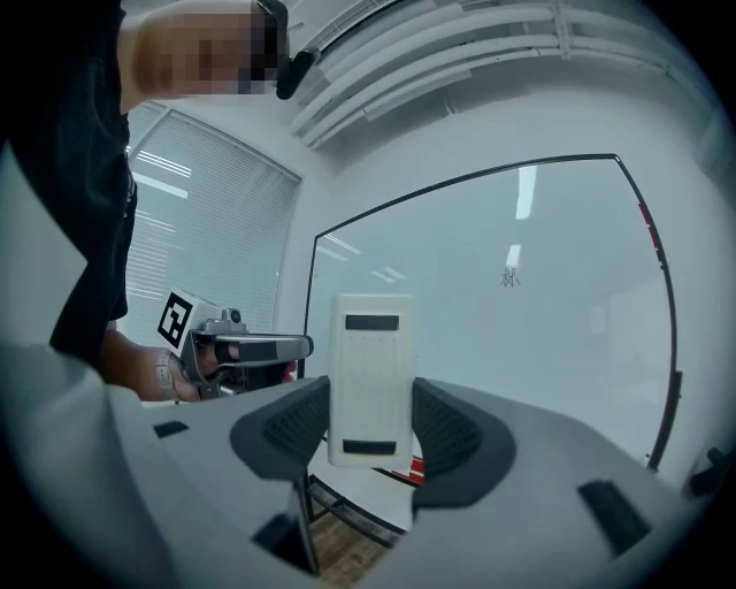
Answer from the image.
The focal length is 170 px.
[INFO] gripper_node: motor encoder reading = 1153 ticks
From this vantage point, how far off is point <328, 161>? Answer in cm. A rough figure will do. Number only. 141
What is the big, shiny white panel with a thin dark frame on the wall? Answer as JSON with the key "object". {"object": "whiteboard"}
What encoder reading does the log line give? 1153 ticks
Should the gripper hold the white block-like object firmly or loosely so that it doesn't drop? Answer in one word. Firmly
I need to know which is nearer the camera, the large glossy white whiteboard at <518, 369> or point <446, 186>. large glossy white whiteboard at <518, 369>
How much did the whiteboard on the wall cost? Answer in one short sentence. I can't tell its price from the photo.
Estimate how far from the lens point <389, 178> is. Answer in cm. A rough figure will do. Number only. 105
